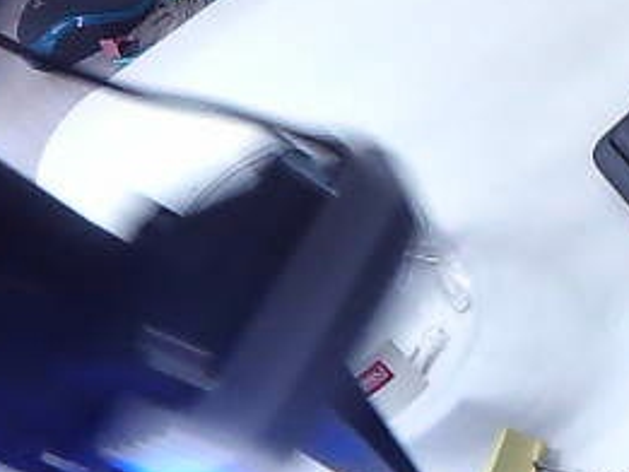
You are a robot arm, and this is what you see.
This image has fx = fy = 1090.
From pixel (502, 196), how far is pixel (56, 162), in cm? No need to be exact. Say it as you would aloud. twenty-six centimetres
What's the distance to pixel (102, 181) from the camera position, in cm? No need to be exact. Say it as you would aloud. fifty-seven centimetres
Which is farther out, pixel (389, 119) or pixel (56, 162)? pixel (56, 162)
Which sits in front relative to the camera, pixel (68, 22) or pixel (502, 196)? pixel (502, 196)
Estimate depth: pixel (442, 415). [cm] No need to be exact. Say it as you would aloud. forty centimetres
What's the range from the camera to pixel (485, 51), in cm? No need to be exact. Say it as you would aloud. forty-nine centimetres
